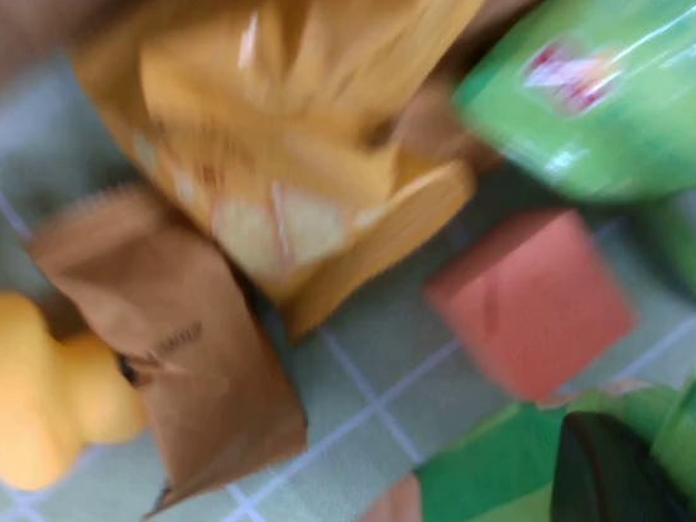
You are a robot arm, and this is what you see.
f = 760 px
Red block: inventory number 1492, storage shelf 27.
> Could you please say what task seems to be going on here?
picking up scattered items
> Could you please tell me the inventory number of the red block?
1492
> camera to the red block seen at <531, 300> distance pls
The camera is 209 mm from the red block seen at <531, 300>.
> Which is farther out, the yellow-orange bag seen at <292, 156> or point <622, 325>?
It would be point <622, 325>.
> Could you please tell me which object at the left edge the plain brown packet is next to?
a rounded yellow object
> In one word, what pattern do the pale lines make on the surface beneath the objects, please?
grid
